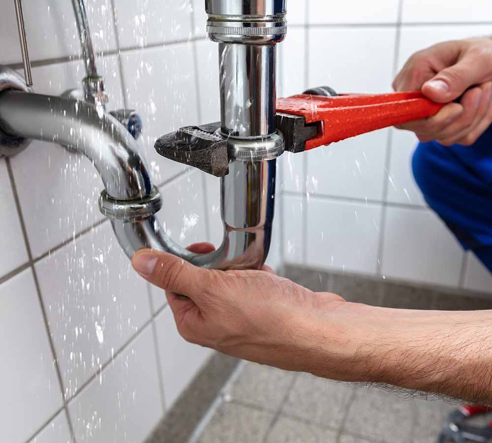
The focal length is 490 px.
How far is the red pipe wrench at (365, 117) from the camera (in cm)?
36.9
